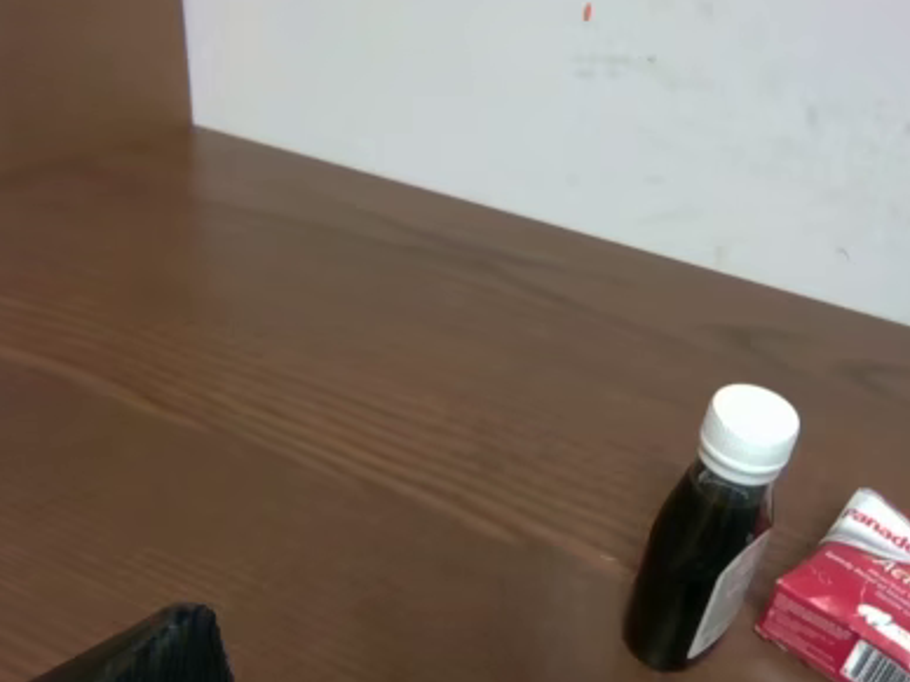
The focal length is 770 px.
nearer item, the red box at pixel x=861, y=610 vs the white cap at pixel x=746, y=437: The white cap
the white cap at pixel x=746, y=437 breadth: 29 mm
